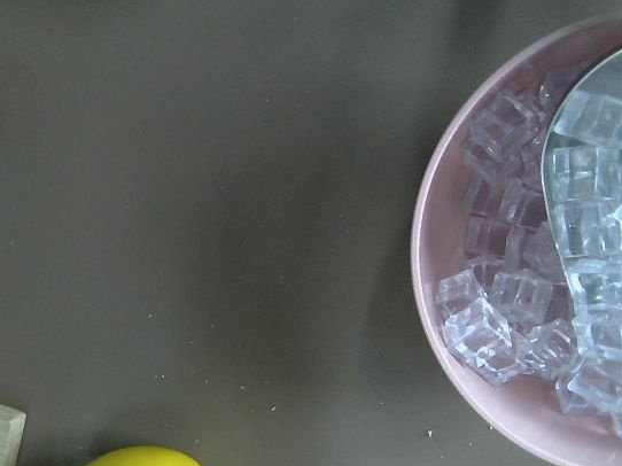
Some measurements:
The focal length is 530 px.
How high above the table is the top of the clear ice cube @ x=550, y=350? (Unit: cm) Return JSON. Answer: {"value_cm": 6.9}
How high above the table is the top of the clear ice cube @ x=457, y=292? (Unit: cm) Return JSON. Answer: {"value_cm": 6.1}
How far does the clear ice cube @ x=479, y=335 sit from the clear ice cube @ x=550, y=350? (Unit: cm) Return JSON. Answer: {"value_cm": 4.3}
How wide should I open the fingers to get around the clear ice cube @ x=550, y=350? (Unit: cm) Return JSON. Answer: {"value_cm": 2.8}
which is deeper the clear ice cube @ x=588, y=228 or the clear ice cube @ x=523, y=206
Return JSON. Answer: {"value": "clear ice cube @ x=523, y=206"}
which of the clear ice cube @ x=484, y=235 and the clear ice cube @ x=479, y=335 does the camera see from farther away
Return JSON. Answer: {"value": "clear ice cube @ x=484, y=235"}
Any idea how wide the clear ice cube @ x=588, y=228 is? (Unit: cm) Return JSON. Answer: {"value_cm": 2.8}
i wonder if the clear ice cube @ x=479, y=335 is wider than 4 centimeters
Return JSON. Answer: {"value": false}
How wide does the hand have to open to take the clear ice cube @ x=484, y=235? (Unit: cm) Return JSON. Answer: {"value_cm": 2.3}
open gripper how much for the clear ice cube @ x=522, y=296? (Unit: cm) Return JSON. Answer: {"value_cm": 2.9}
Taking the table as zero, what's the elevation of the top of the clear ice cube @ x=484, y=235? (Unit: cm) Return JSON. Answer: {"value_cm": 3.5}
